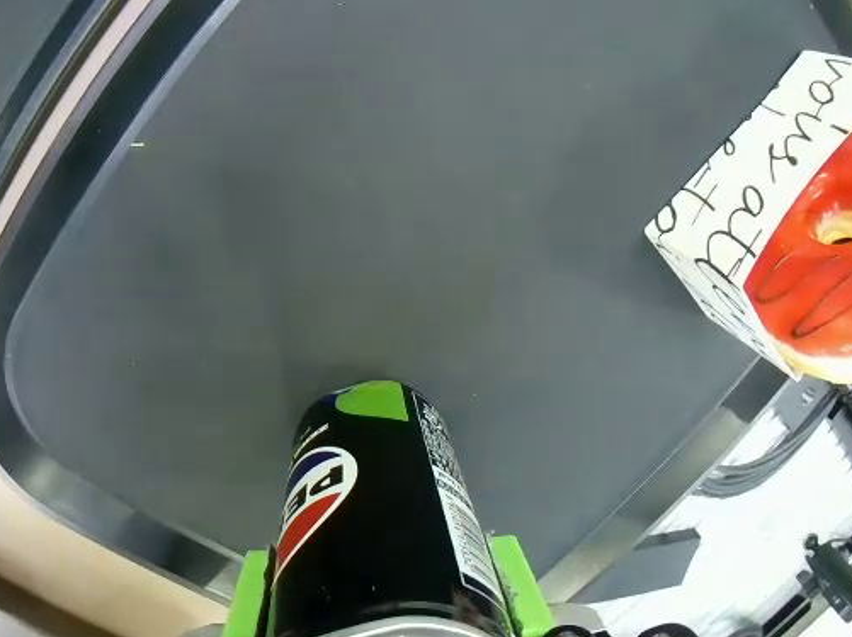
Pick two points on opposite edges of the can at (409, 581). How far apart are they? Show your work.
Physical span ≈ 4.5 cm
Opposite edges: (273, 575), (499, 585)
Span in pixels = √((499 - 273)² + (585 - 575)²) = 226 px
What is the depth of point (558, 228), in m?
0.185
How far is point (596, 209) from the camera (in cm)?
18.4
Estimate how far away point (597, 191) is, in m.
0.180
